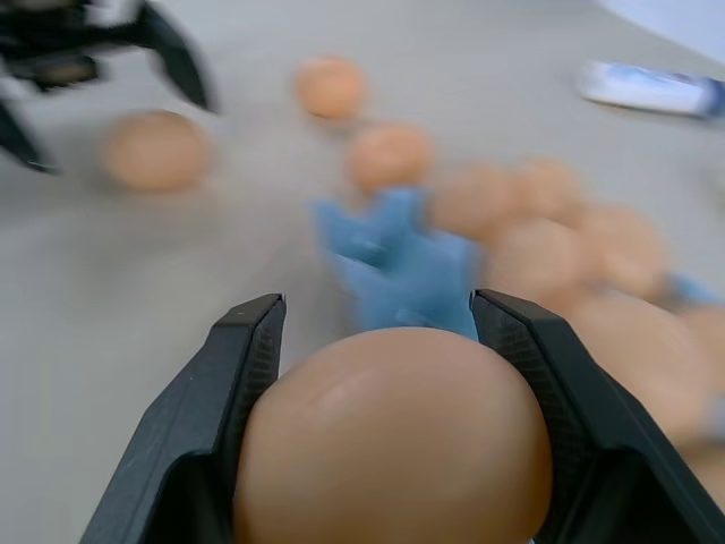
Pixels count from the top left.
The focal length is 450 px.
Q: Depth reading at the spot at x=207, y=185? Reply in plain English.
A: Looks like 0.257 m.
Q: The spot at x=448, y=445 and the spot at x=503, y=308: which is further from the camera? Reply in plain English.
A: The more distant is the spot at x=503, y=308.
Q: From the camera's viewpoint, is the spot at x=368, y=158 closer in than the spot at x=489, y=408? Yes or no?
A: no
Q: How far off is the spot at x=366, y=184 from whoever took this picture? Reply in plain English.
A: Its depth is about 0.251 m.
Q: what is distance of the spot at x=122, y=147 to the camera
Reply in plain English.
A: The camera is 0.221 m from the spot at x=122, y=147.
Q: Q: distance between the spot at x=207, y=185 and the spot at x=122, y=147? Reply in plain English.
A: I get 0.049 m.
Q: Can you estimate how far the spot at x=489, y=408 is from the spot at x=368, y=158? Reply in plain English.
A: Approximately 0.197 m.
